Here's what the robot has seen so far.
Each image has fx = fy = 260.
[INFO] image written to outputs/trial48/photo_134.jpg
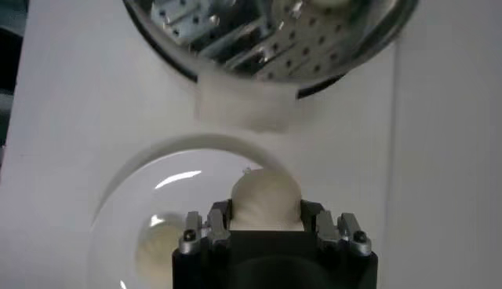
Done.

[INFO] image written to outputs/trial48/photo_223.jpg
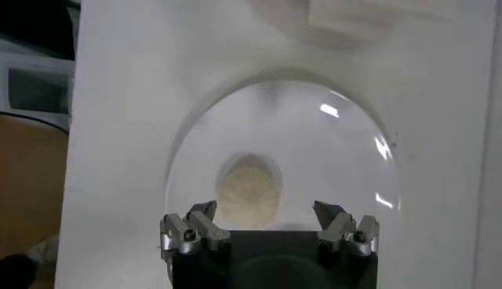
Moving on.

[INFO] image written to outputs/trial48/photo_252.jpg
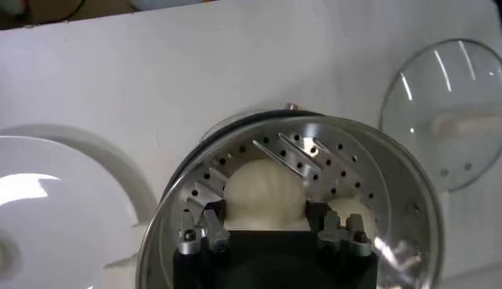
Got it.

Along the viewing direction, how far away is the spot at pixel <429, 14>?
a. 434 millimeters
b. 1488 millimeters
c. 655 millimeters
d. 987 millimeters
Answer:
a
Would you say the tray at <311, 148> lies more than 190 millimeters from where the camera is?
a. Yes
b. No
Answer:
a
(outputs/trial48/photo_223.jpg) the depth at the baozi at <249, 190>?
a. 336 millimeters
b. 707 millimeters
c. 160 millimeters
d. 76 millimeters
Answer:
a
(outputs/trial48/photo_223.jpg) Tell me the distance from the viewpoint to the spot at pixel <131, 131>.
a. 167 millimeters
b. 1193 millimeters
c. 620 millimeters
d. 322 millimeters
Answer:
d
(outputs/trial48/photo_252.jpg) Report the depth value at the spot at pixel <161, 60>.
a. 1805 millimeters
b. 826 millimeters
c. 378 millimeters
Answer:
c
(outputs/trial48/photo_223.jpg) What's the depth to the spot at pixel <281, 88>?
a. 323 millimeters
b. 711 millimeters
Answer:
a
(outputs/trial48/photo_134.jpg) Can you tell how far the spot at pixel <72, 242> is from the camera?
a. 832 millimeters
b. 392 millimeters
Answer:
b
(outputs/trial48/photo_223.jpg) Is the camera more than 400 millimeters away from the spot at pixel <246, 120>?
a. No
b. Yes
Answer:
a
